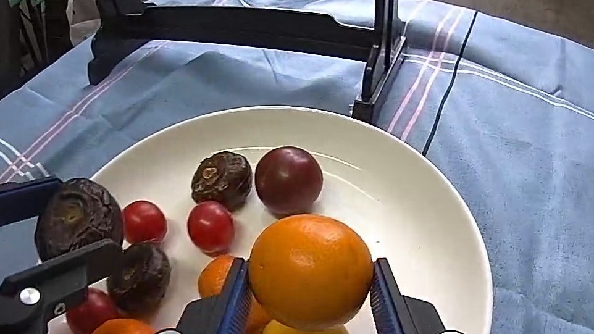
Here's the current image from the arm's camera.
[INFO] the orange seen at (310, 266)_width: 3.7 centimetres
[INFO] Euclidean distance the orange seen at (310, 266) to the tomato seen at (208, 225): 12.0 centimetres
[INFO] further back: the tomato seen at (208, 225) or the orange seen at (310, 266): the tomato
